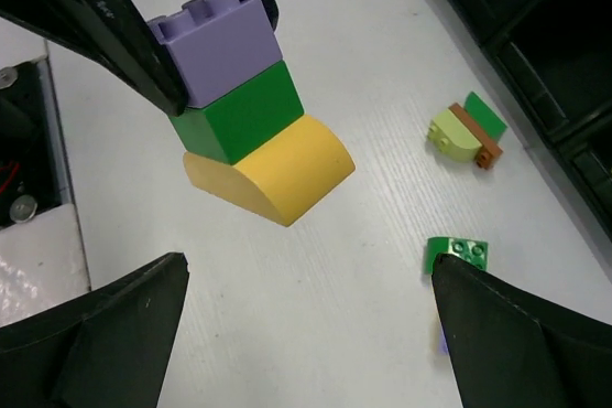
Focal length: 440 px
**If a hand at the photo's centre reaches for the dark green lego at column 469, row 249, does it go left or right?**
right

**Is there more horizontal room between the dark green lego at column 469, row 249 and the right edge of the photo than between it and the left edge?**
no

**Compared with the dark green lego at column 469, row 249, does the green brick at column 221, row 131 need the focus ring turned more toward infinity?**
no

**Treated as a south-up map, would the lilac brick at column 219, row 42 lie to the north of the green brick at column 221, row 131?**
no

**Scanning the photo bottom row first and moving up, which gets encountered earlier, the green brick at column 221, row 131 or the dark green lego at column 469, row 249?**
the dark green lego

**Does the dark green lego at column 469, row 249 miss out on being the less distant of it and the lilac brick at column 219, row 42 from the lens?**
yes

